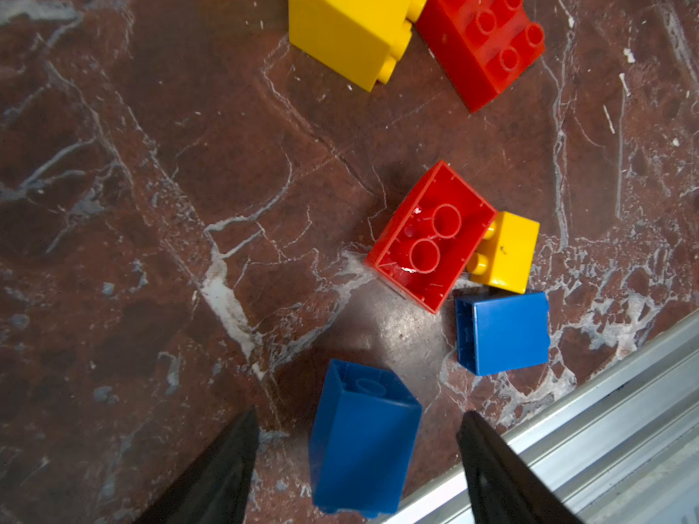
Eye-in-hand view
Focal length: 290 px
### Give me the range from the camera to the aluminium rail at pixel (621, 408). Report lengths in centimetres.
The depth is 16.5 cm.

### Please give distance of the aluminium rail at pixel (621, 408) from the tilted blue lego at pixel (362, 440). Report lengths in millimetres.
Just about 164 mm.

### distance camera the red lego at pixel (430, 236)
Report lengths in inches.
4.7 in from the camera.

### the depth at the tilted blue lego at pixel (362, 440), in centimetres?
10.4 cm from the camera.

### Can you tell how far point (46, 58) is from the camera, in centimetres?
10.8 cm.

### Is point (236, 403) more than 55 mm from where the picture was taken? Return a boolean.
True

